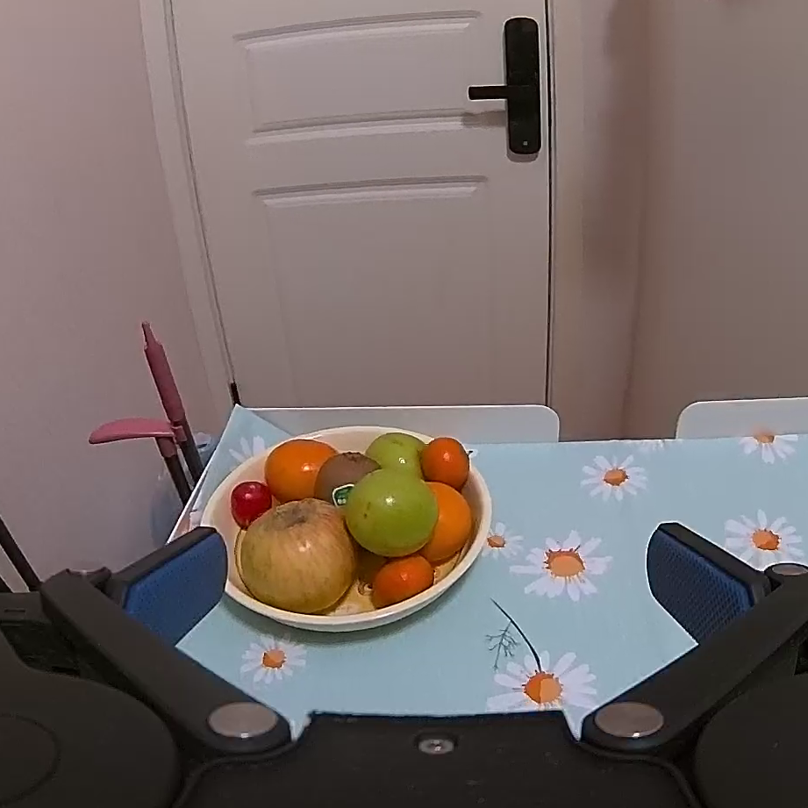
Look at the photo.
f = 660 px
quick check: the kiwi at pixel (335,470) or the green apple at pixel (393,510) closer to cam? green apple
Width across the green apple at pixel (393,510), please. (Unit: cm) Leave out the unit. 5.4
